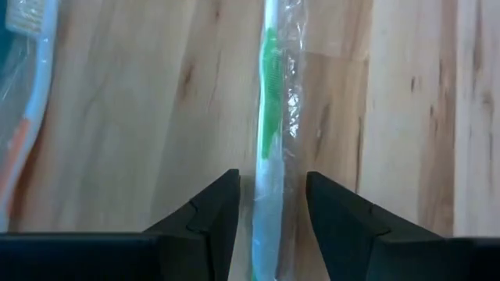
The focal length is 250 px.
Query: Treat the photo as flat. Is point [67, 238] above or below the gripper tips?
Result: below
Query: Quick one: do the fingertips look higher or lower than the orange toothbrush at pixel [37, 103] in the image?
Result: lower
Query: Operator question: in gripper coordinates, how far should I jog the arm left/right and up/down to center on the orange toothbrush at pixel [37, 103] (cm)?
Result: left by 10.3, up by 3.4
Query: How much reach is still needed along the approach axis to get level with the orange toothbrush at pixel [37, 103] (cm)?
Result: 1.0
